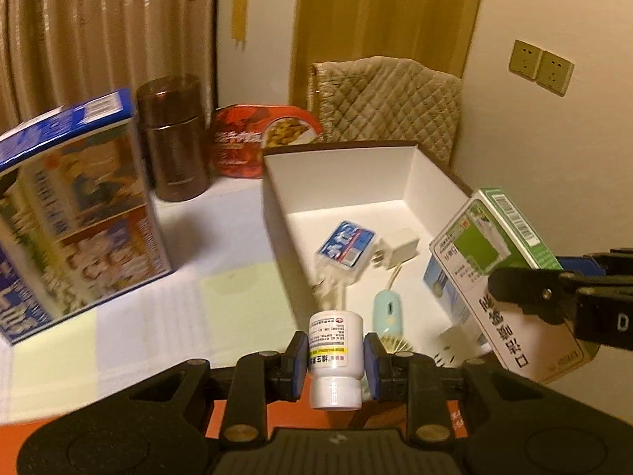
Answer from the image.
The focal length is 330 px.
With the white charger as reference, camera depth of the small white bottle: closer.
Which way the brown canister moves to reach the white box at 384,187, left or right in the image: right.
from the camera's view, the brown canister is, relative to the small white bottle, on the left.
